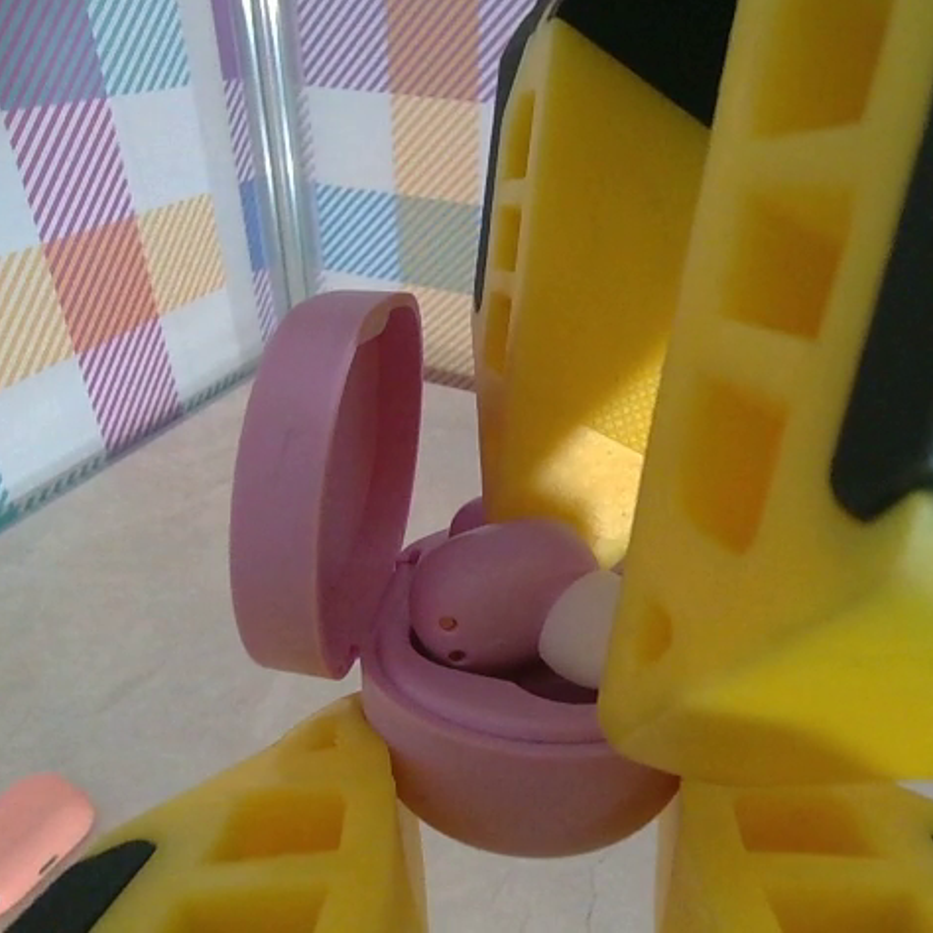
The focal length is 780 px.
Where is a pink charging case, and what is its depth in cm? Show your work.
Position in the image: (502, 760)
Edge pixels: (264, 352), (538, 855)
Size in the image = sqrt((538 - 264)^2 + (855 - 352)^2) = 573 px
Real size: about 5.5 cm
Depth = focal length * real size / size in the image = 780 * 5.5 / 573 = 7.5 cm
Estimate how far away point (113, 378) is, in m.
0.639
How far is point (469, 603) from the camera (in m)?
0.080
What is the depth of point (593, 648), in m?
0.076
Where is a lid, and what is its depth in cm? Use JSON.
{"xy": [329, 441], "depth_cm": 6.5}
